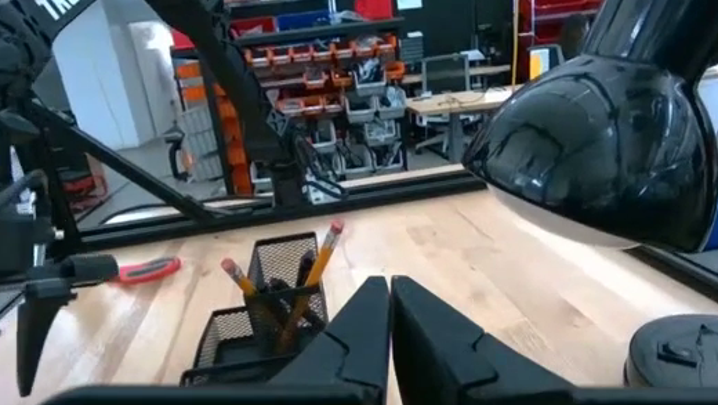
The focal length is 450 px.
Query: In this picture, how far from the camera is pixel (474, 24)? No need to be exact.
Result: 3.7 m
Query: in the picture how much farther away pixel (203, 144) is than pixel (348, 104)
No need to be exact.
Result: 0.5 m
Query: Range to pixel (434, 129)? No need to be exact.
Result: 3.4 m
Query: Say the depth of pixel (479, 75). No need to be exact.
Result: 3.6 m
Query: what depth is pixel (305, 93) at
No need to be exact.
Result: 2.2 m
